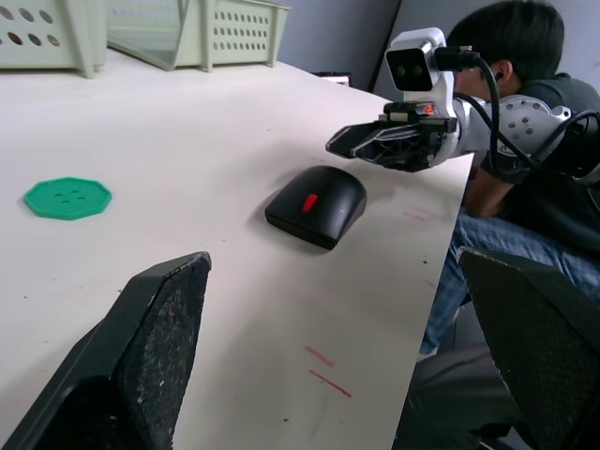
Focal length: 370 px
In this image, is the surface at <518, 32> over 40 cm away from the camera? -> Yes.
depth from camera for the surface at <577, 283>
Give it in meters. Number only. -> 0.84
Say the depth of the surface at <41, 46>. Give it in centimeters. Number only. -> 40
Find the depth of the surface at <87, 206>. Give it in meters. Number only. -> 0.22
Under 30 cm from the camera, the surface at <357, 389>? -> Yes.
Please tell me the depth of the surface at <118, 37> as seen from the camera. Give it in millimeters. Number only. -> 630
